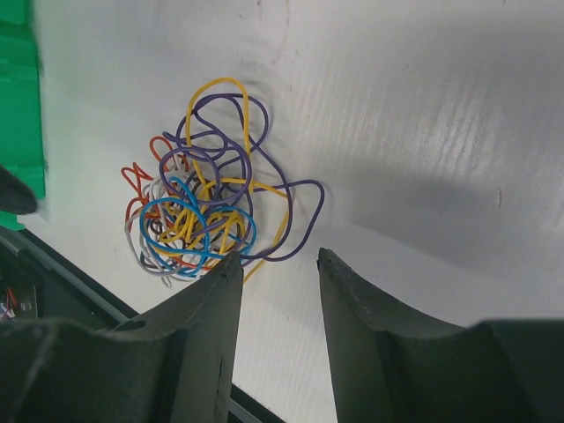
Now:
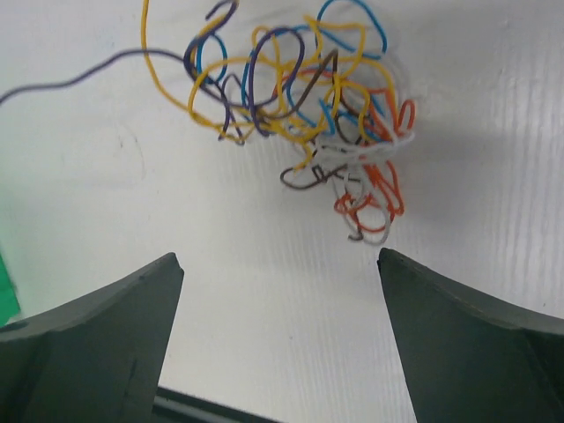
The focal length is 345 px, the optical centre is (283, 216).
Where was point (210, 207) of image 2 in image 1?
[373, 134]
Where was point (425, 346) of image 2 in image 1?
on the gripper
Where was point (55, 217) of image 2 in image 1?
[122, 91]
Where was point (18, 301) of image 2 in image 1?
[46, 184]
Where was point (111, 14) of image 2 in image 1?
out of view
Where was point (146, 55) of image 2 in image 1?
out of view
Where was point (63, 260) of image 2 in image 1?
[113, 151]
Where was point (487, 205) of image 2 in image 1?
out of view
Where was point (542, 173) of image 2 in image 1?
out of view
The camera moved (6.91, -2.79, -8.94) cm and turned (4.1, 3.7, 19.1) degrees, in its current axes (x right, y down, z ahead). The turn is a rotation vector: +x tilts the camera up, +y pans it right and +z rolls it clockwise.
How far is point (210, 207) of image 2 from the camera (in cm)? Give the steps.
In image 1: (373, 134)
Lens distortion: small
With the camera's turn undone = (373, 134) rotated by (-4.1, -3.7, -19.1) degrees = (322, 140)
Shift in x = 322 - 210 = 112 px
Pixels from centre = 322 - 283 = 39 px
Depth = (focal length × move right - pixels from centre × move ahead) / shift = (345 × 6.91 - 39 × (-8.94)) / 112 = (2383.95 - (-348.66)) / 112 = 2732.61 / 112 = 24.4 cm
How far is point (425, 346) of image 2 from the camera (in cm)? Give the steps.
In image 1: it moves with the camera, so can't triangulate
Depth ≈ 10.3 cm
